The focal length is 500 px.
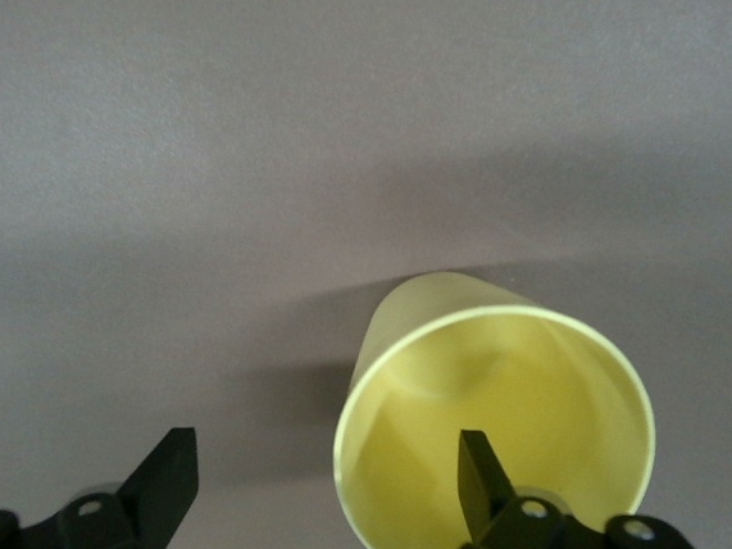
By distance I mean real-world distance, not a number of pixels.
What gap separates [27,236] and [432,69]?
16.3 cm

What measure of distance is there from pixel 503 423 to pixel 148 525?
11.7 centimetres

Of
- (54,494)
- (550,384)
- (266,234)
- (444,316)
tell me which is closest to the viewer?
(444,316)

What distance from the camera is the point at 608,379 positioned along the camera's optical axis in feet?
0.408

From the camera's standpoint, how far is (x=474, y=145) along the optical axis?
0.180 meters

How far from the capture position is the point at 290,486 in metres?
0.211

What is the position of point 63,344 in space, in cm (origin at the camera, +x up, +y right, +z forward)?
(-2.8, -12.1, 19.5)

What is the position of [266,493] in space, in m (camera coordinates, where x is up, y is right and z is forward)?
(-0.094, -0.043, 0.212)

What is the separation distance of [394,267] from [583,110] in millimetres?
88

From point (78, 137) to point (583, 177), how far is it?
18.5cm

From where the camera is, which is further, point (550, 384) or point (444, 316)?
point (550, 384)

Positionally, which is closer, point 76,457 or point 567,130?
point 567,130

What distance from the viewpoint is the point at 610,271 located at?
19.1 cm

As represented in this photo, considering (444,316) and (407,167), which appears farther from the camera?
(407,167)

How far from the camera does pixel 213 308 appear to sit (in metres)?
0.193

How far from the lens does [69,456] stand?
0.206 m

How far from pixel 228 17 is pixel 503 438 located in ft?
0.567

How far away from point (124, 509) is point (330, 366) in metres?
0.097

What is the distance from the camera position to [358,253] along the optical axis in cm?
18.8

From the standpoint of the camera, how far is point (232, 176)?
7.15 inches

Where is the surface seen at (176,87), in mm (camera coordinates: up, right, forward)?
(66, -67, 174)

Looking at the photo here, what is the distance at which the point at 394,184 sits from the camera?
0.183 m

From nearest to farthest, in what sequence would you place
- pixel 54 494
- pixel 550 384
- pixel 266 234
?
pixel 550 384 < pixel 266 234 < pixel 54 494
